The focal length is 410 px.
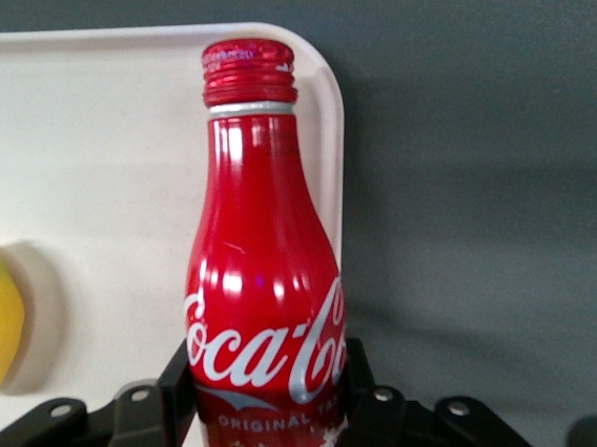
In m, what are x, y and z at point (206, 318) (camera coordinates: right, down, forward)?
(-0.026, 0.027, 0.114)

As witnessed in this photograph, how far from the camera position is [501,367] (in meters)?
0.173

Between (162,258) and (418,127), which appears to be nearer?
(418,127)

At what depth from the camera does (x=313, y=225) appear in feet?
0.390

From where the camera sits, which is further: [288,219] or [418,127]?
[418,127]

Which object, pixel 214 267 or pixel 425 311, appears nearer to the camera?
pixel 214 267

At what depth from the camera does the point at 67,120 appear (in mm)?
177

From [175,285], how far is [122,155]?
0.063 metres

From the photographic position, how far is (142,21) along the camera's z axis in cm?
16.7

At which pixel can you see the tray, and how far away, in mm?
(89, 155), 179 mm

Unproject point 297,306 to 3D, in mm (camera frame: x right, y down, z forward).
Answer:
(0, 23, 111)

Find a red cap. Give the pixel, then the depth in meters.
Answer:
(248, 70), 0.109 meters

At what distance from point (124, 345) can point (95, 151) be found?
0.301 ft

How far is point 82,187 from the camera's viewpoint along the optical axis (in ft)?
0.595

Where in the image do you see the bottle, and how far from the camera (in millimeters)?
(262, 250), 111 millimeters

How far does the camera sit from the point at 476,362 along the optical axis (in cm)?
17.4

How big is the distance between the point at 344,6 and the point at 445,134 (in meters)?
0.064

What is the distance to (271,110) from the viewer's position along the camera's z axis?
0.367 feet

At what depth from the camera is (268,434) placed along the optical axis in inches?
4.56

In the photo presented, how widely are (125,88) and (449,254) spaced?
0.154 m
